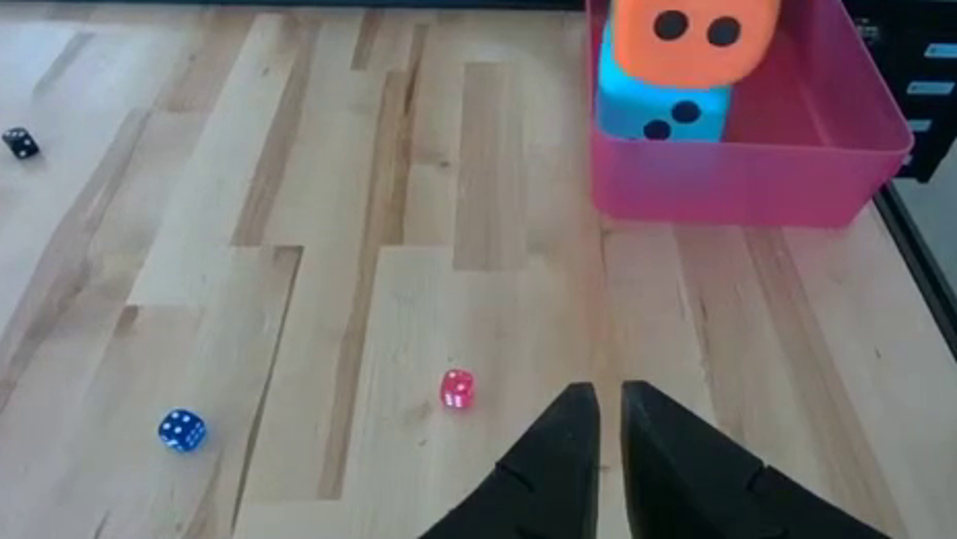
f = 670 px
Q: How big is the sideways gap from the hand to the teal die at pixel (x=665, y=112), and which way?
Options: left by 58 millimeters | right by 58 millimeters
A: right by 58 millimeters
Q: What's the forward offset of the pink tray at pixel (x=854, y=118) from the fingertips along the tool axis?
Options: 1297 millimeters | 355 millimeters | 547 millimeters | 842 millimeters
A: 355 millimeters
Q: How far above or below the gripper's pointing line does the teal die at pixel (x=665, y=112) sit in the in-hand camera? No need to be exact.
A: Up by 18 millimeters.
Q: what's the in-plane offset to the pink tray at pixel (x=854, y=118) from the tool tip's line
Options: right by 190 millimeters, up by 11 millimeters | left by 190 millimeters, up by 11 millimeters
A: right by 190 millimeters, up by 11 millimeters
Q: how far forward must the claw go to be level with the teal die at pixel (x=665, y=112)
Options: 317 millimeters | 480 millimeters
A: 317 millimeters
